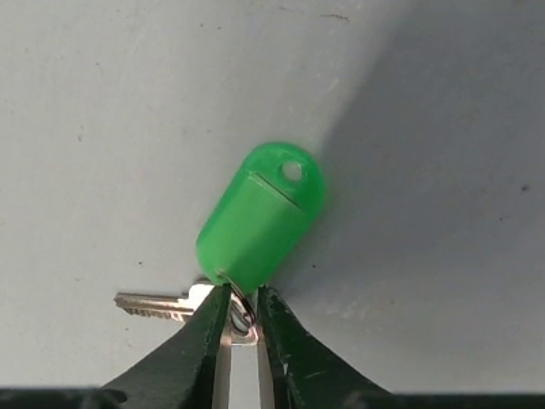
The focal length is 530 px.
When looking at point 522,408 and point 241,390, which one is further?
point 241,390

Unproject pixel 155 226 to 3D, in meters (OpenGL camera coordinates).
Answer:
(-0.035, -0.007, -0.157)

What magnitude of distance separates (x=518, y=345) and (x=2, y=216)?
0.167 metres

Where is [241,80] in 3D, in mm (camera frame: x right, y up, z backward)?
(-7, 29, -126)

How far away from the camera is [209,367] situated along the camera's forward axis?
0.099 meters

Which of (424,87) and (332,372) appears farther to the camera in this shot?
(424,87)

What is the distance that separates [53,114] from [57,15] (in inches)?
1.13

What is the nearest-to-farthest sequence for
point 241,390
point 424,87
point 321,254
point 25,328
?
point 424,87 < point 321,254 < point 241,390 < point 25,328

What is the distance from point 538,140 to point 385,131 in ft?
0.099

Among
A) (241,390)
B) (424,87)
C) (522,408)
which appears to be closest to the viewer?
(522,408)

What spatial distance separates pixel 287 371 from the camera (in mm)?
85

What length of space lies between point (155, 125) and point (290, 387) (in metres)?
0.085

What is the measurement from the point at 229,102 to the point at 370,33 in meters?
0.037

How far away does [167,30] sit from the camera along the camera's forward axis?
126 millimetres

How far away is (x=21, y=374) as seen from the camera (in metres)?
0.232

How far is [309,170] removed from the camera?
0.128 meters

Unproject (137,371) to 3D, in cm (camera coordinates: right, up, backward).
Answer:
(-2.2, -2.7, -8.4)

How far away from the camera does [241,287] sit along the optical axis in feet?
0.490

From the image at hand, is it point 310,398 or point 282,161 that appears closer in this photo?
point 310,398

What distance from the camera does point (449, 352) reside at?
139 mm

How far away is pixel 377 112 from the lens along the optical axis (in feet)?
0.385

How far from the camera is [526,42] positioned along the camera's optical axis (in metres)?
0.101

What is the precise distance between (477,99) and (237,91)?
2.08 inches
